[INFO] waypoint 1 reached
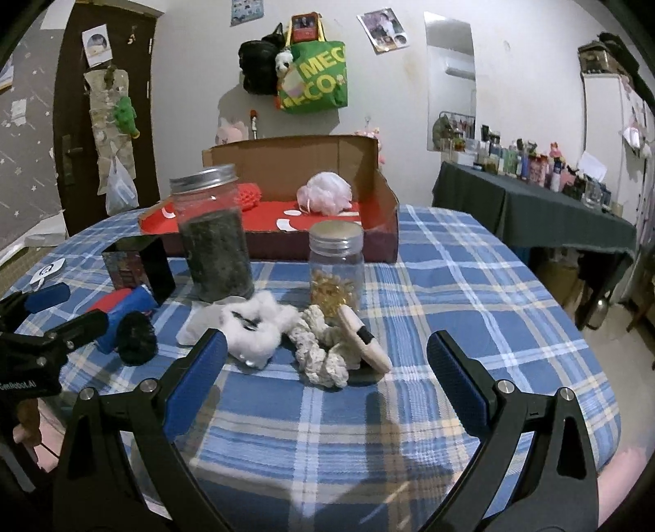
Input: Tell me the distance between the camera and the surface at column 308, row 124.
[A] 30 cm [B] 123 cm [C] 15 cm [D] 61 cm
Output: B
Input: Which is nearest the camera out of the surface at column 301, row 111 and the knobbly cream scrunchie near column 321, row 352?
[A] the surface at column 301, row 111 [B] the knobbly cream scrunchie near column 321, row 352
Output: B
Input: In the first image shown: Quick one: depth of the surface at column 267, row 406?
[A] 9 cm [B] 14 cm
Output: B
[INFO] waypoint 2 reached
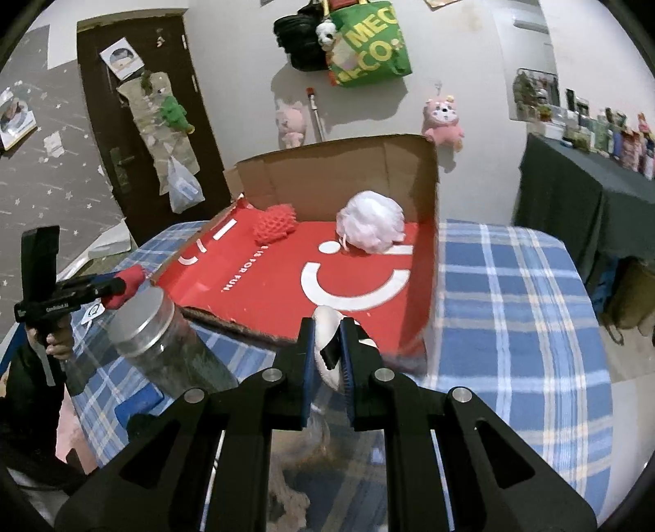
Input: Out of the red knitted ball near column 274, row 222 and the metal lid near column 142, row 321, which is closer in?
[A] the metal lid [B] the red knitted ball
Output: A
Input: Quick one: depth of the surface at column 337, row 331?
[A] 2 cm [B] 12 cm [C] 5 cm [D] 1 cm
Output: B
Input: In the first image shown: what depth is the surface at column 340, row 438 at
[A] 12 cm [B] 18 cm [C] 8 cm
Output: A
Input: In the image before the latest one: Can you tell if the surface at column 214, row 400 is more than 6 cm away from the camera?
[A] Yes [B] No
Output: A
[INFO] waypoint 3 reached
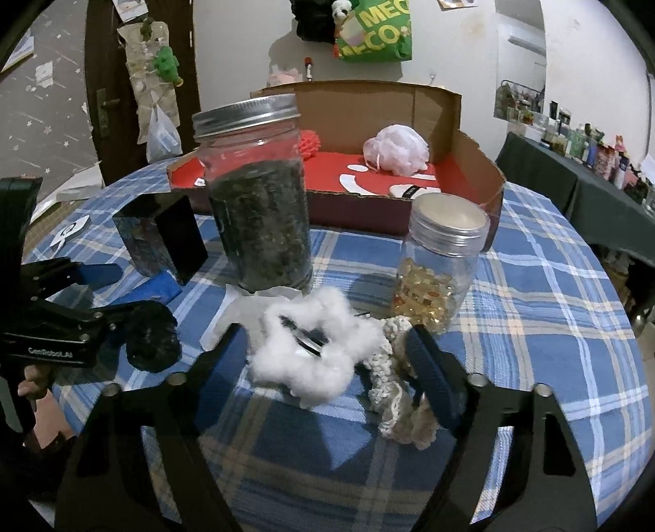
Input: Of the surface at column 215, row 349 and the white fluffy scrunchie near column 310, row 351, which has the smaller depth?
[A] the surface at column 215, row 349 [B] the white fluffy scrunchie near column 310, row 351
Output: A
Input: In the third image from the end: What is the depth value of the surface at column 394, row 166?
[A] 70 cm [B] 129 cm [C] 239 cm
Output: B
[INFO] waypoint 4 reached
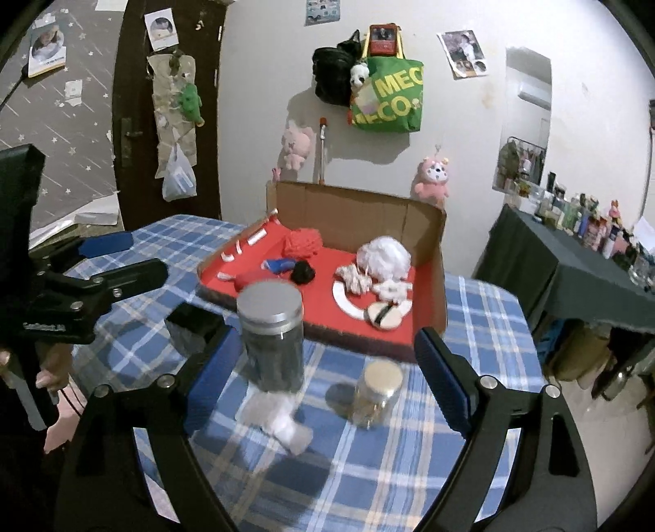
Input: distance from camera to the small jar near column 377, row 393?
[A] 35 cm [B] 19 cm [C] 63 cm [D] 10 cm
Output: B
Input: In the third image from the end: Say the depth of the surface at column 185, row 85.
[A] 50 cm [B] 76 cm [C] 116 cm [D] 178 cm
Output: C
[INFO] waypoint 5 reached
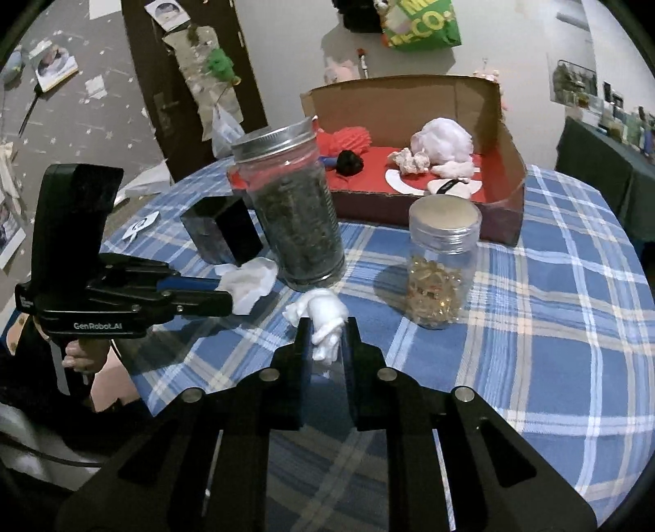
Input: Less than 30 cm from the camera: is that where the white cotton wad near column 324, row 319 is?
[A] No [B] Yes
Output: B
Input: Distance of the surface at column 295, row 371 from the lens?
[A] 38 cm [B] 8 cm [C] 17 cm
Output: B
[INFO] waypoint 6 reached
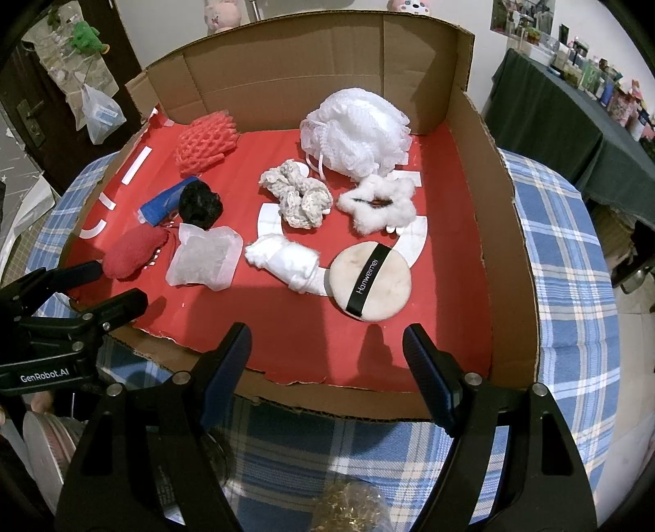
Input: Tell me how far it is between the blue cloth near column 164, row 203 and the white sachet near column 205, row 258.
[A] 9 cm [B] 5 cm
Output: A
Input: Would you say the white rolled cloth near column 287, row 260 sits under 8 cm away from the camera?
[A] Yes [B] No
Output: B
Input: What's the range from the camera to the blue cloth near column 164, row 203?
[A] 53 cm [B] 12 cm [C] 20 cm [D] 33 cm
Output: C
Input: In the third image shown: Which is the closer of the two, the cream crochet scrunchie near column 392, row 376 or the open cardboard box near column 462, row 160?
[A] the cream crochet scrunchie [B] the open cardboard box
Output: A
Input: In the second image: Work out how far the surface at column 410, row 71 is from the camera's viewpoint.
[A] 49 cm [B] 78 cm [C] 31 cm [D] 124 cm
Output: B
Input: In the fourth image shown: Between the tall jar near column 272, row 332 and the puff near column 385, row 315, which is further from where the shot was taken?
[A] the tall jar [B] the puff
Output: B
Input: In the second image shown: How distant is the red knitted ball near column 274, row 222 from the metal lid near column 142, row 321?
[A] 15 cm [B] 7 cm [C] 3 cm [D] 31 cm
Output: D
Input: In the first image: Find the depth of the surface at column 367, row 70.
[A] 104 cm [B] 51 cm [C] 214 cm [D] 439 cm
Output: A
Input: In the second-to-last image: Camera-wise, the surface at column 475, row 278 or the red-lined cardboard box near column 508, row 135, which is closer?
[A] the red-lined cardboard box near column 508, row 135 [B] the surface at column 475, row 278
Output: B
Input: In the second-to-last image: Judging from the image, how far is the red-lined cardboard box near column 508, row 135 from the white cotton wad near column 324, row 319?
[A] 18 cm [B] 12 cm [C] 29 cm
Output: C
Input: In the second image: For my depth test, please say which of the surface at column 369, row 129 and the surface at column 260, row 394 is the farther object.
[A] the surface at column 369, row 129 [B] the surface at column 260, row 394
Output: A
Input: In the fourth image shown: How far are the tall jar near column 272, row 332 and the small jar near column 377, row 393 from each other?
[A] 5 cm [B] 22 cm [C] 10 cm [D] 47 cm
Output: C
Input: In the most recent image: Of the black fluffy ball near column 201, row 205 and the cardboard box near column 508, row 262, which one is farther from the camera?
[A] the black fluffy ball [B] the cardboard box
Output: A
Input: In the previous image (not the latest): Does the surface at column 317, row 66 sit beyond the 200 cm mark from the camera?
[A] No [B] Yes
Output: A
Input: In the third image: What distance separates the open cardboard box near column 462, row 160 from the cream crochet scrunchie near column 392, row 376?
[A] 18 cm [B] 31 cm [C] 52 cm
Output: B
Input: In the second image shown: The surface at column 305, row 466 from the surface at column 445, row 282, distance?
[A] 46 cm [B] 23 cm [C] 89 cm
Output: B
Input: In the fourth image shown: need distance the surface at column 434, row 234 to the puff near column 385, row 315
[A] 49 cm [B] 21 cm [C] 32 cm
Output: B
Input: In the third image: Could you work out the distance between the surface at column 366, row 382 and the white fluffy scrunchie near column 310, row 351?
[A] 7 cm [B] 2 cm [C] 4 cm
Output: C
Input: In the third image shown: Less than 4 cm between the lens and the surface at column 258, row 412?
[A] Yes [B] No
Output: B
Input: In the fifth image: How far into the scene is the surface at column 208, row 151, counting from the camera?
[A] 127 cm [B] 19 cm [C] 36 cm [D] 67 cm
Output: A
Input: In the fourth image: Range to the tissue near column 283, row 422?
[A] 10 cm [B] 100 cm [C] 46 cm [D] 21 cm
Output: D
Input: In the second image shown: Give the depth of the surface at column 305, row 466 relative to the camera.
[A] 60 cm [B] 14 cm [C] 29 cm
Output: B
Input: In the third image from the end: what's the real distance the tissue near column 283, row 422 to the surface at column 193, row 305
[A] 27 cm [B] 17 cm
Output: B
